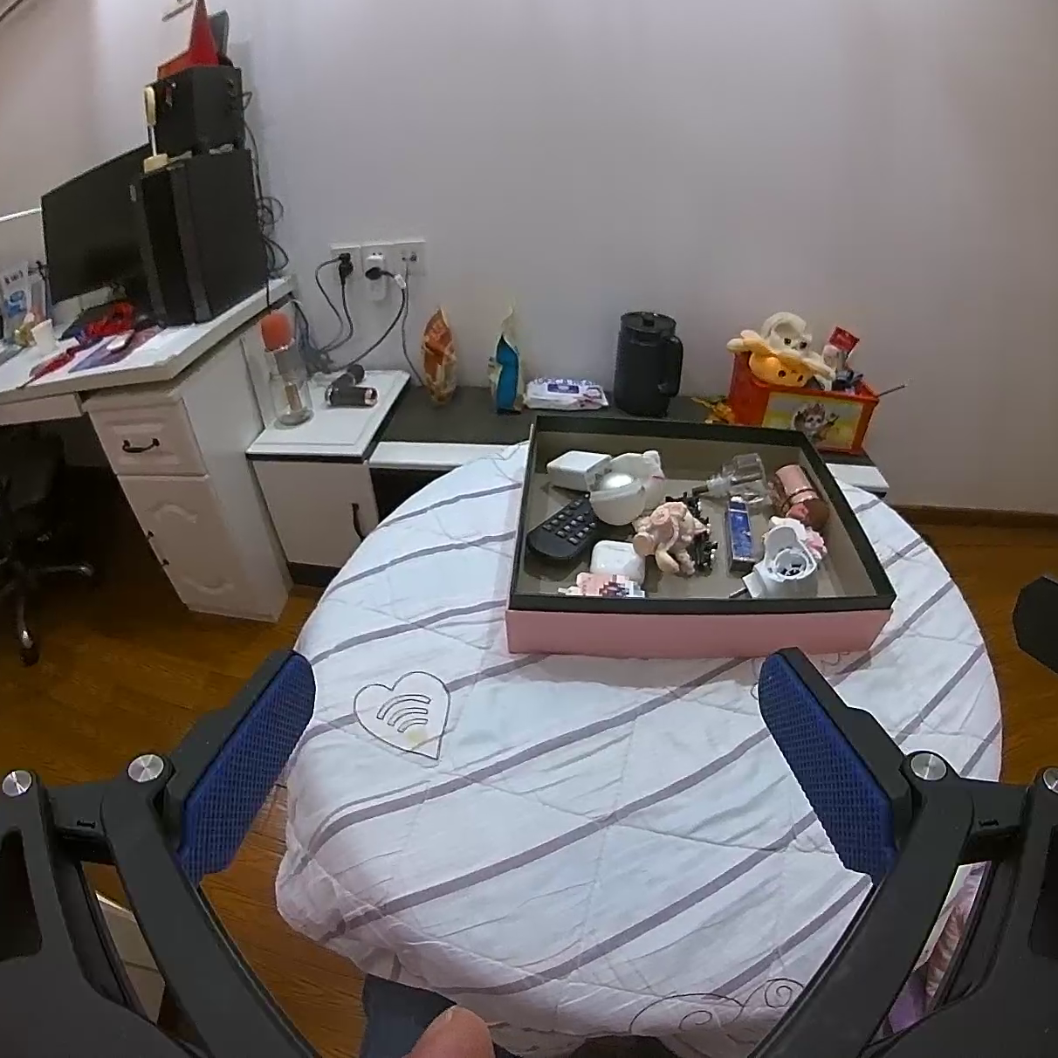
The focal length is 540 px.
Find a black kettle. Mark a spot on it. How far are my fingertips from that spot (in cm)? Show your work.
Where the fingertips would meet: pixel (530, 637), depth: about 13.1 cm
Black kettle: pixel (644, 364), depth: about 115.8 cm
Forward = object depth - fingertip depth = 115.8 - 13.1 = 102.7 cm
Right of the fingertips: about 25.2 cm
Down from the fingertips: about -33.1 cm
Total distance = sqrt(forward^2 + right^2 + down^2) = sqrt(102.7^2 + 25.2^2 + (-33.1)^2) = 110.8 cm
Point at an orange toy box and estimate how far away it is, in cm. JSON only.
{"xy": [797, 412], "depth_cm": 109.6}
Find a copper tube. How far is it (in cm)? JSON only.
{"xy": [796, 491], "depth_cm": 43.8}
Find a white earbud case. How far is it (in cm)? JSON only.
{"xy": [618, 556], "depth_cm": 40.1}
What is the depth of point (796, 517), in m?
0.434
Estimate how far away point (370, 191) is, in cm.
109.2
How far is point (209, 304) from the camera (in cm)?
94.7
